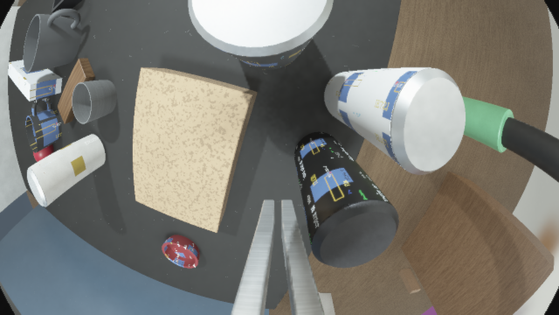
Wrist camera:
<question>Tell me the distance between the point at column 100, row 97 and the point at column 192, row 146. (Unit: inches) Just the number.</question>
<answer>6</answer>
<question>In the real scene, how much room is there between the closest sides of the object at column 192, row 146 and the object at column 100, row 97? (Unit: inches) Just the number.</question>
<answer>3</answer>
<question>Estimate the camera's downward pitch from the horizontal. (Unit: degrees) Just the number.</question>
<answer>68</answer>
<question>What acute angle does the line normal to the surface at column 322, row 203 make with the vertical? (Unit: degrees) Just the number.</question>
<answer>90</answer>
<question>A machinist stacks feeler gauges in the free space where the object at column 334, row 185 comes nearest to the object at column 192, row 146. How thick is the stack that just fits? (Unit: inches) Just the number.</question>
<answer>2</answer>
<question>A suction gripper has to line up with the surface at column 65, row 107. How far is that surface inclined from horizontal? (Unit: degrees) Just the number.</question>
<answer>1</answer>
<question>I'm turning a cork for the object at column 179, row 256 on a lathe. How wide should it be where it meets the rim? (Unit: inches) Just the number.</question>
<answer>2</answer>
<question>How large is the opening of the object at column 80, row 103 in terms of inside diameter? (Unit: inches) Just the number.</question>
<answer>2</answer>
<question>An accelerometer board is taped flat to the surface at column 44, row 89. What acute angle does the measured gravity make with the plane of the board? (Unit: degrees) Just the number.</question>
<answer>0</answer>
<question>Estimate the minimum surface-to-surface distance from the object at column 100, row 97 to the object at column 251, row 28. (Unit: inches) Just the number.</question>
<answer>7</answer>
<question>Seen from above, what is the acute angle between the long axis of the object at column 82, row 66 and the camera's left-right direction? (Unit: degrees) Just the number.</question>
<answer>31</answer>
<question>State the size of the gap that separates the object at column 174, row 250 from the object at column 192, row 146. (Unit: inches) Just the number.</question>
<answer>3</answer>
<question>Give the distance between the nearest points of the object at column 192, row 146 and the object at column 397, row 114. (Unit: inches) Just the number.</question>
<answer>3</answer>
